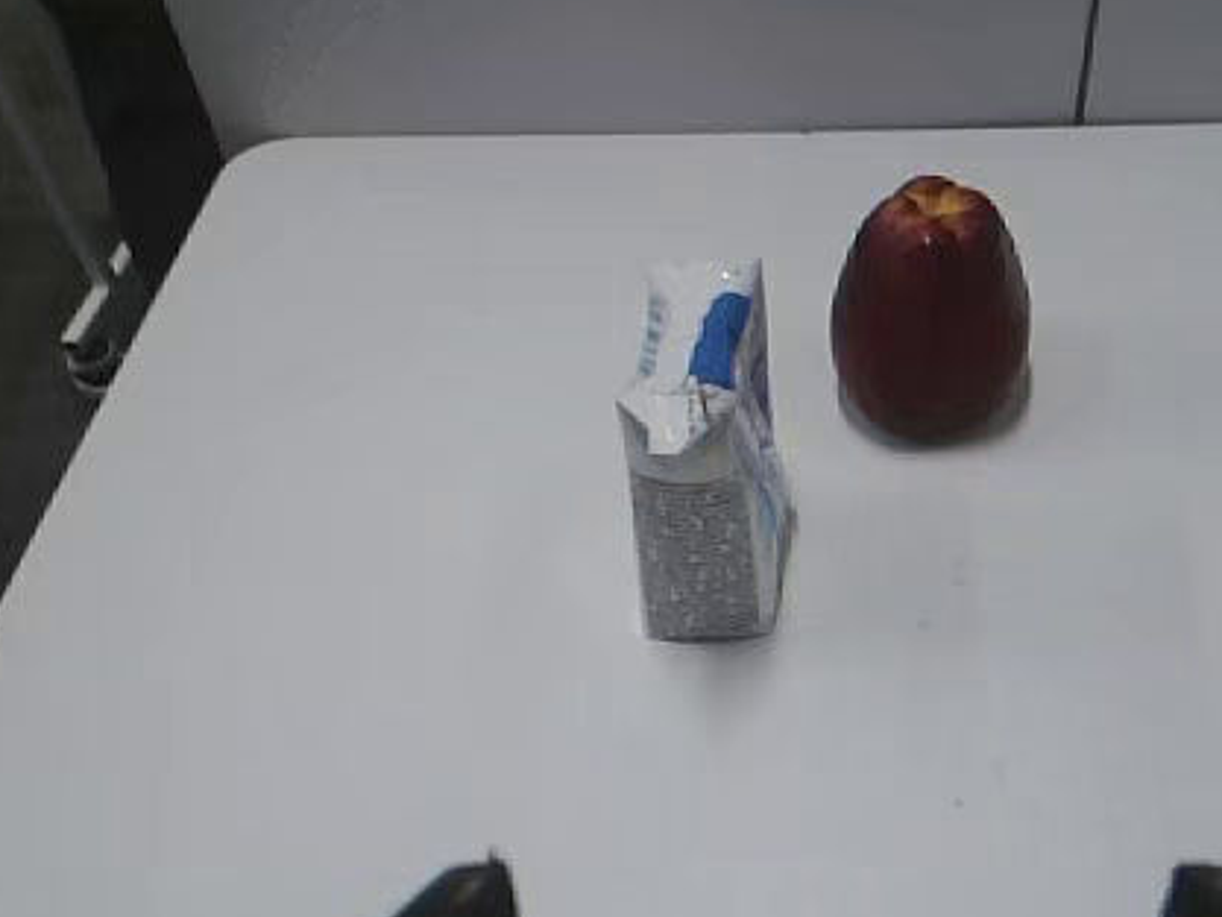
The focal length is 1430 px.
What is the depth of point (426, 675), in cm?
40.8
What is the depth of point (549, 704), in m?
0.40
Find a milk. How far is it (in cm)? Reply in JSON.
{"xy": [710, 458], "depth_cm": 36.9}
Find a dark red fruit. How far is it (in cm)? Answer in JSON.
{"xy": [933, 306], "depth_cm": 43.2}
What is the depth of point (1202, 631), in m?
0.42
